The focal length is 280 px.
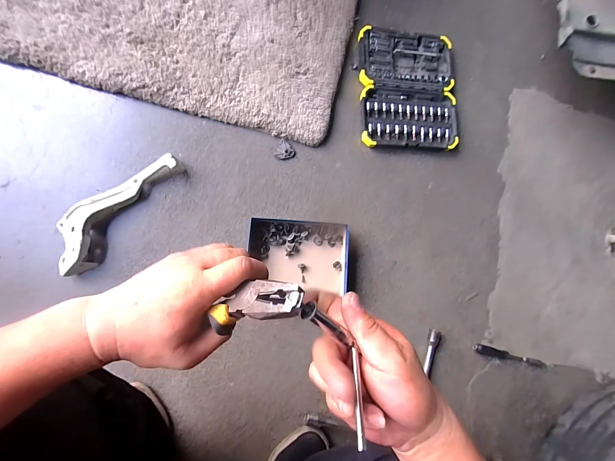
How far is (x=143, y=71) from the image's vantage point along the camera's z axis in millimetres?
621

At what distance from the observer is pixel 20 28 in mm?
592

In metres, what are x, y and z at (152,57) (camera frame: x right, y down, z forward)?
(-0.350, -0.392, 0.626)

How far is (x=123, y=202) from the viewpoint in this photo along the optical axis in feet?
1.931

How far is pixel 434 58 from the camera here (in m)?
0.777

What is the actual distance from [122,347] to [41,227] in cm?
54.0

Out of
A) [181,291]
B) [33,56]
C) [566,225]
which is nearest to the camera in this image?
[181,291]

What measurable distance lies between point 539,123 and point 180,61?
101.4 cm

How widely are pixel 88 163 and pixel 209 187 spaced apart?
25.8cm

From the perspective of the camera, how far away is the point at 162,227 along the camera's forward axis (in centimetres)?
61.4

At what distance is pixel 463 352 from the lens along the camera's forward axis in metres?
0.684

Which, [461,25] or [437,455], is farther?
[461,25]

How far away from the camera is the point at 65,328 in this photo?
210 millimetres

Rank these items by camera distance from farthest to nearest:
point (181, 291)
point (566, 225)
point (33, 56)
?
point (566, 225), point (33, 56), point (181, 291)

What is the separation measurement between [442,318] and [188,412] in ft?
2.014

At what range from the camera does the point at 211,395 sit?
58.8 cm

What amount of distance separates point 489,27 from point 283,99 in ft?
2.215

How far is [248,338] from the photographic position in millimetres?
614

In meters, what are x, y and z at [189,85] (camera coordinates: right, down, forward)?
(-0.270, -0.331, 0.634)

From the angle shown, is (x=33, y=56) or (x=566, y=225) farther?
(x=566, y=225)

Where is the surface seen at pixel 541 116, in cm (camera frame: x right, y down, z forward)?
(71.0, -34.8, 84.2)

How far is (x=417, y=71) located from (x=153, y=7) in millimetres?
673

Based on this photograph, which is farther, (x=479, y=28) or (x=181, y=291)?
(x=479, y=28)
